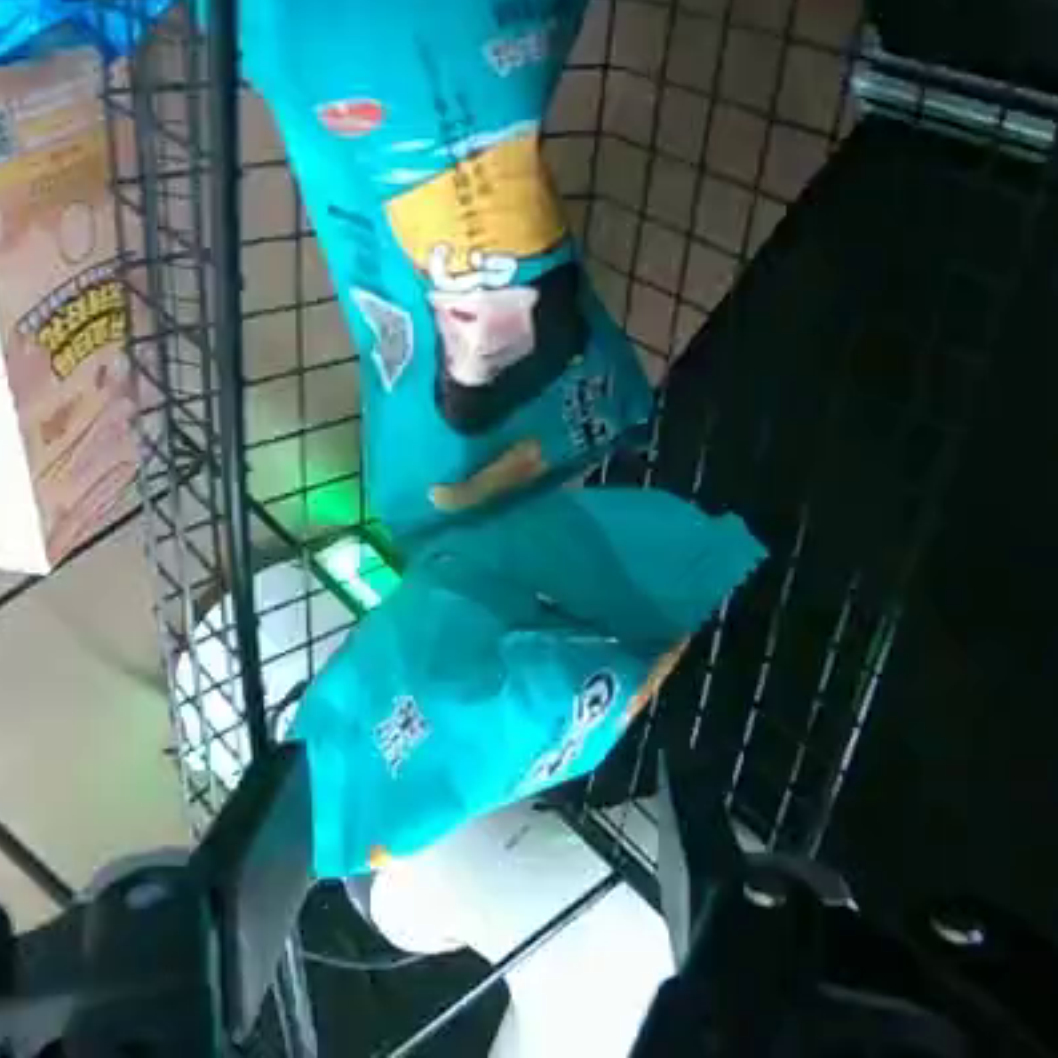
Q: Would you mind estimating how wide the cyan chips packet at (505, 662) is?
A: 46 mm.
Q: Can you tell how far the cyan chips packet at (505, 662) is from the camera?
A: 162 mm.
